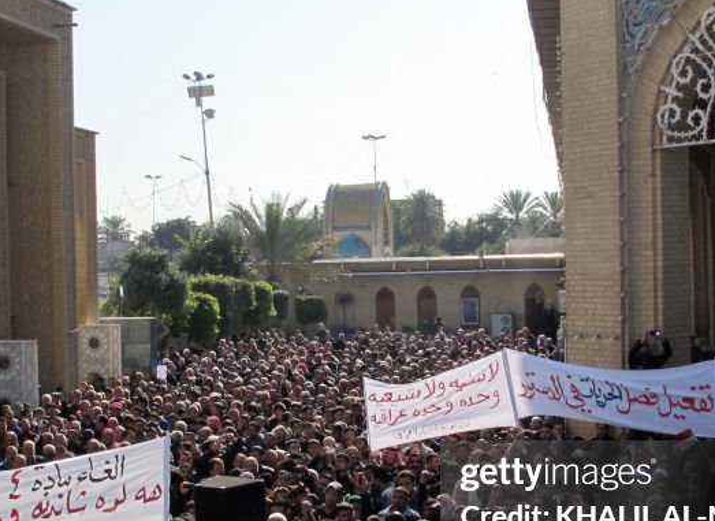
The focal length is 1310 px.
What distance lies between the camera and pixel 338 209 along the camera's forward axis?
71.3 m

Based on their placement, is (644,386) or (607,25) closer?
(644,386)

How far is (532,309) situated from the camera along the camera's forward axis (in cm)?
3379

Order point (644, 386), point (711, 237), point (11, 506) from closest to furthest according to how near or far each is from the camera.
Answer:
1. point (11, 506)
2. point (644, 386)
3. point (711, 237)

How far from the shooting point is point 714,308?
2224cm

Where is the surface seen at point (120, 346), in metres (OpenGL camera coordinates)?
(-4.19, -1.52, -22.92)

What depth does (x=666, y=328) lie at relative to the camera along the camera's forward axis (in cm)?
1320

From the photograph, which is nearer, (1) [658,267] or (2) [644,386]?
(2) [644,386]

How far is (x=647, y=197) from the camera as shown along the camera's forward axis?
13231 mm

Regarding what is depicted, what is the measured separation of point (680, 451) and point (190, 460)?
179 inches

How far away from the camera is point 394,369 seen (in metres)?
20.3

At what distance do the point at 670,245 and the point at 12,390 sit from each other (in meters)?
9.75

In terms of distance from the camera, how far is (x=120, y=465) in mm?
8065

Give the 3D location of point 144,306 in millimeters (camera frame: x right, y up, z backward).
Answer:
(-4965, -1083, -30210)

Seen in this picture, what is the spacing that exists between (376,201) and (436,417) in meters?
59.5

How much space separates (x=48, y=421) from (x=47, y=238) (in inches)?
200

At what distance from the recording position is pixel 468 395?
409 inches

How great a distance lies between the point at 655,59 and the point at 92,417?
765cm

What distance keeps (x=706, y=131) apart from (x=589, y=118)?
1.19 m

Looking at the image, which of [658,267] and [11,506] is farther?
[658,267]

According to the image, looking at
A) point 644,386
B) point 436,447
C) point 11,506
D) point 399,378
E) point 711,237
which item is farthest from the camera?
point 711,237

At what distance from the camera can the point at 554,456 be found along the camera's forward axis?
36.3ft

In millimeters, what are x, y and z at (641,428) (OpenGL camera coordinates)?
(2208, -1310, -10197)
